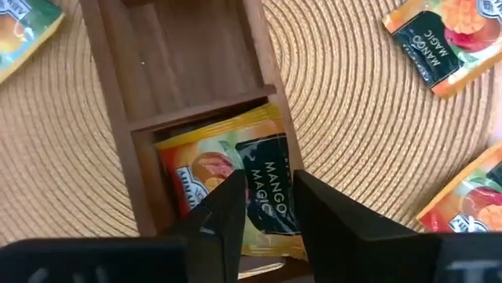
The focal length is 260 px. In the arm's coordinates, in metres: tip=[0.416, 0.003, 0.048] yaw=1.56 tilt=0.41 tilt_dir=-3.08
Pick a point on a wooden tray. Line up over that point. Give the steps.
Wooden tray: at (183, 51)
Where the gripper would land: (268, 174)
Offset right in the image ≈ -0.055 m
Offset up in the image ≈ 0.078 m
Image right, in the arm's axes = (cos(yaw), sin(yaw)) = (cos(1.56), sin(1.56)) = (0.011, 1.000)
Image up, in the arm's axes = (-sin(yaw), cos(yaw)) = (-1.000, 0.011)
Move = offset right × image right + offset up × image up = -0.055 × (0.011, 1.000) + 0.078 × (-1.000, 0.011) = (-0.079, -0.054) m
New position = tip + move = (0.416, 0.003) + (-0.079, -0.054) = (0.337, -0.051) m
Length of the move = √((-0.079)² + (-0.054)²) = 0.096 m
Lined up before moving (within 0.02 m)? 0.096 ≥ 0.02, so no
